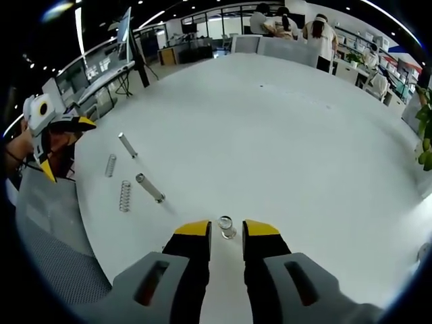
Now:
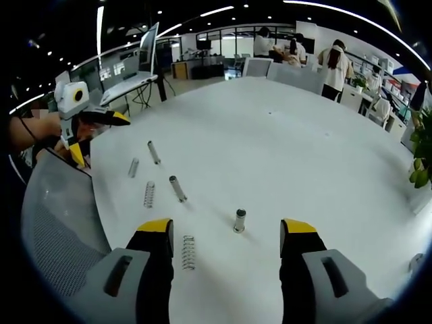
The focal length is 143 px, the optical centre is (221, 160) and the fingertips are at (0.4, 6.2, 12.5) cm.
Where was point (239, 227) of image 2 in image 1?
[229, 232]
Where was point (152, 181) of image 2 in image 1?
[127, 180]
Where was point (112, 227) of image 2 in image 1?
[92, 235]
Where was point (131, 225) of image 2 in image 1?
[109, 233]
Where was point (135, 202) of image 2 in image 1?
[112, 205]
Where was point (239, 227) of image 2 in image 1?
[228, 233]
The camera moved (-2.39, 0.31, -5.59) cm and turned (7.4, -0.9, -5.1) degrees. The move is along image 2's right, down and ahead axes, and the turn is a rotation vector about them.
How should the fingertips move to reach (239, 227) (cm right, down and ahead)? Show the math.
Match in image 1: (229, 232)
Lens distortion: small
With the camera's turn undone = (229, 232) rotated by (-7.4, 0.9, 5.1) degrees = (224, 258)
Shift in y = 258 − 227 = 31 px
Pixels from centre = 258 − 160 = 98 px
Depth = (focal length × move down − pixels from centre × move ahead) ÷ shift = (143 × 0.31 − 98 × (-5.59)) ÷ 31 = (44.33 − (-547.82)) ÷ 31 = 592.15 ÷ 31 = 19.1 cm
Right of the camera ≈ 2.6 cm
Down from the camera ≈ 9.8 cm
Offset = (right, down, depth) − fingertips = (2.6, 9.8, 19.1) − (0.4, 6.2, 12.5) = (2.2, 3.6, 6.6) cm
Would the fingertips close on that exact spot? no
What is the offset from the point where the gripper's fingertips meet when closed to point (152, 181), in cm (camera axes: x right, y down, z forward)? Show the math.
Match in image 1: (127, 180)
Lens distortion: too large to triangulate
Depth by eye ≈ 27.0 cm
Right of the camera ≈ -14.5 cm
Down from the camera ≈ 4.6 cm
Offset = (right, down, depth) − fingertips = (-14.5, 4.6, 27.0) − (0.4, 6.2, 12.5) = (-14.9, -1.6, 14.5) cm
Would the fingertips close on that exact spot? no
